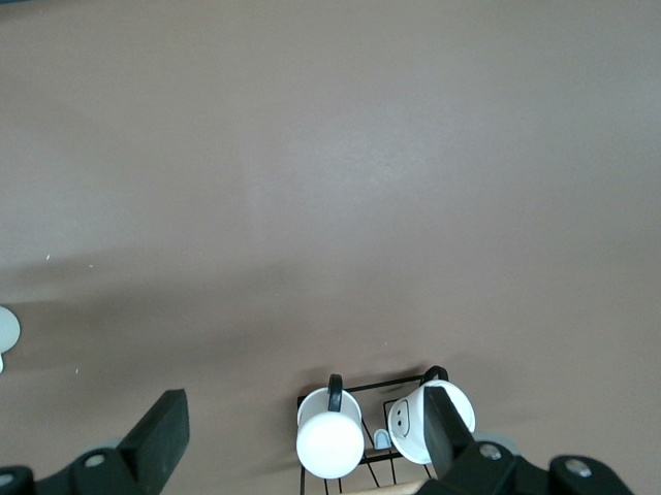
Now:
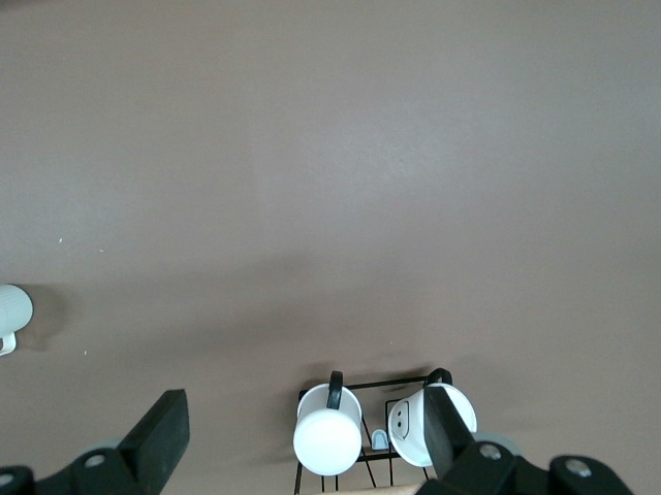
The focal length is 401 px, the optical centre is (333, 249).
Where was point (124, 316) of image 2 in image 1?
[116, 331]
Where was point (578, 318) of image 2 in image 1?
[565, 309]
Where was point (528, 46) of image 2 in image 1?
[504, 51]
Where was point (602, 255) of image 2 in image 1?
[584, 248]
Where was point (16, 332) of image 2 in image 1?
[3, 354]
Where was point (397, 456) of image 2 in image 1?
[398, 455]
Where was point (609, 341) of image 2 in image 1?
[595, 331]
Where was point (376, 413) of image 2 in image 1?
[375, 414]
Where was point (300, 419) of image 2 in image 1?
[302, 423]
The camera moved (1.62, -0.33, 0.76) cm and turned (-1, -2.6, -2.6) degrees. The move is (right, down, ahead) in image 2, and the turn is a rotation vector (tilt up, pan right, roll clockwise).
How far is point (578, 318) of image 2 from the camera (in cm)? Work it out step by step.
Same point in image 1: (565, 309)
Lens distortion: small
Without the rotation = (565, 309) rotated by (1, 2.6, 2.6) degrees = (586, 315)
Shift in x = 586 - 578 = 8 px, too small to triangulate
Depth ≈ 63.0 cm
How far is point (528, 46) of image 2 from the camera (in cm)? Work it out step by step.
Same point in image 1: (504, 51)
Lens distortion: small
Without the rotation = (504, 51) rotated by (1, 2.6, 2.6) degrees = (537, 47)
Shift in x = 537 - 528 = 9 px, too small to triangulate
Depth ≈ 57.4 cm
